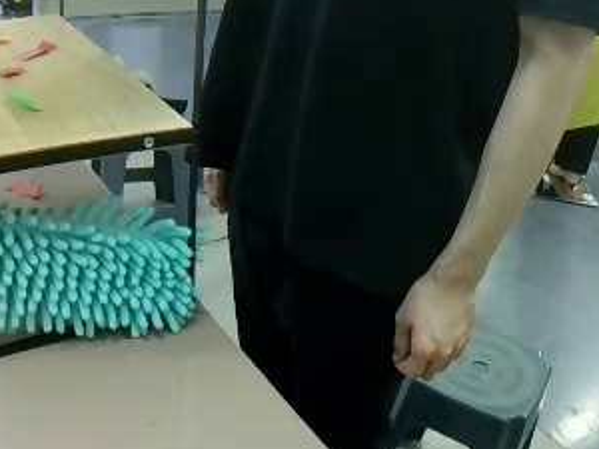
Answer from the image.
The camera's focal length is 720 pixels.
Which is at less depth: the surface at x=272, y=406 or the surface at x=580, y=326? the surface at x=272, y=406
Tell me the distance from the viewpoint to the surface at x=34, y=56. 651 millimeters
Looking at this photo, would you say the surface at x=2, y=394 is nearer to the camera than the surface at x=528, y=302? yes
